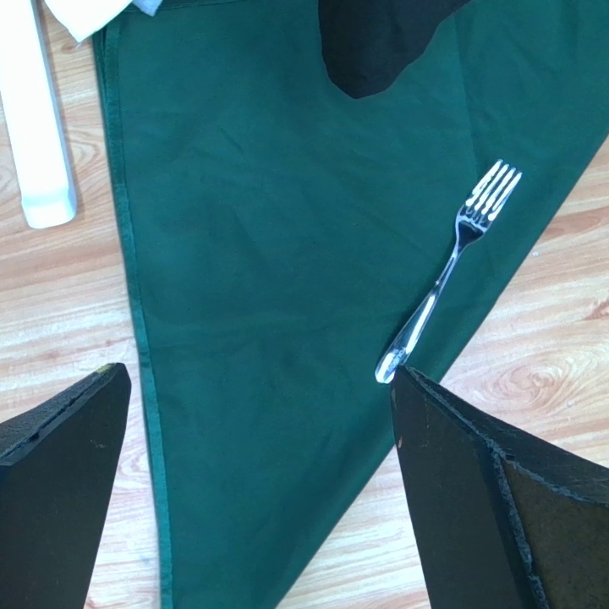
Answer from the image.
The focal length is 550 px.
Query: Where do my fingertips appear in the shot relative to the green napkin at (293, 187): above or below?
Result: below
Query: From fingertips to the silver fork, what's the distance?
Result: 28.2 centimeters
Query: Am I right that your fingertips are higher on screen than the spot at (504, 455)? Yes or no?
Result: yes
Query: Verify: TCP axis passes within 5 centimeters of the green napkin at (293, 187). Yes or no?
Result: no
